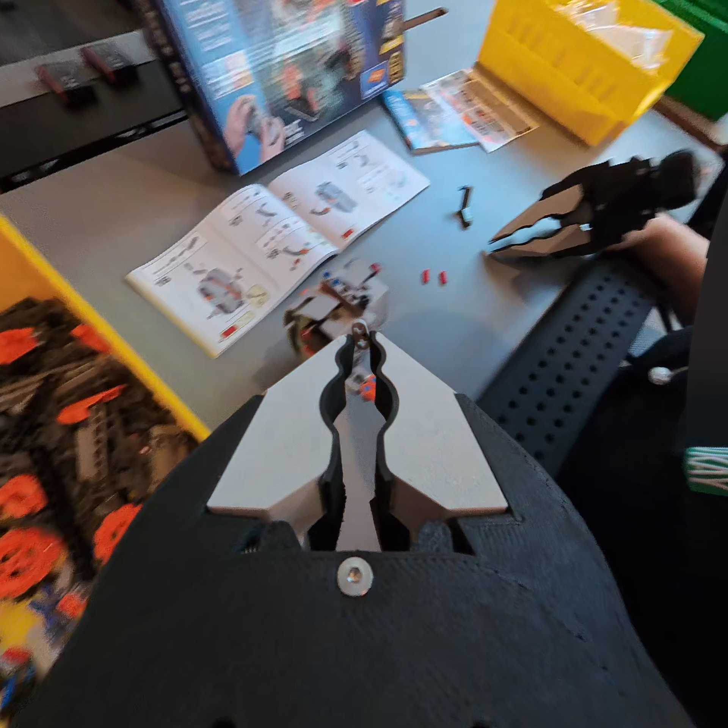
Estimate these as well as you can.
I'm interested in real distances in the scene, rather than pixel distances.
pixel [134, 124]–pixel [538, 76] distance: 61.5 cm
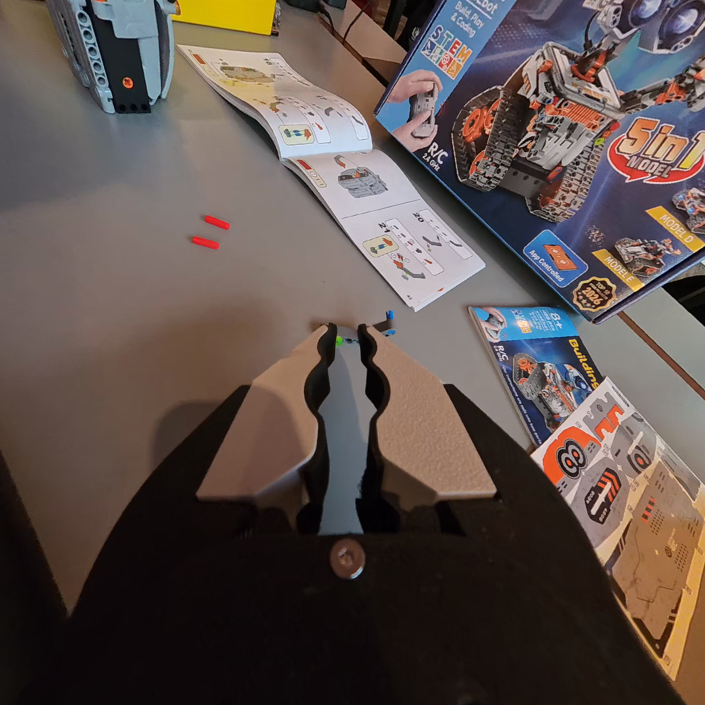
pixel [118, 100]–pixel [279, 39] distance: 29.7 cm
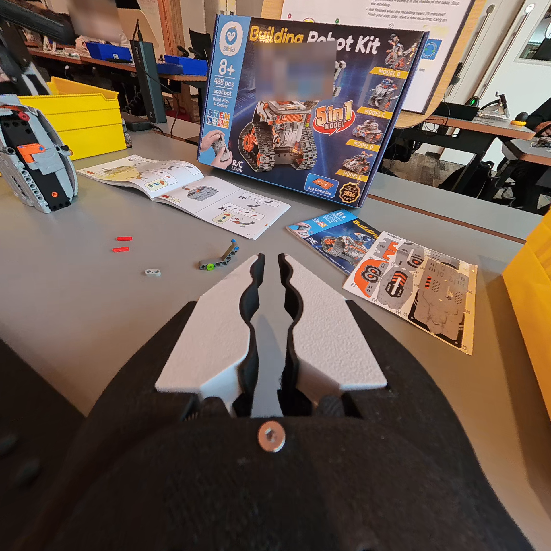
pixel [103, 318]–pixel [352, 102] distance: 41.1 cm
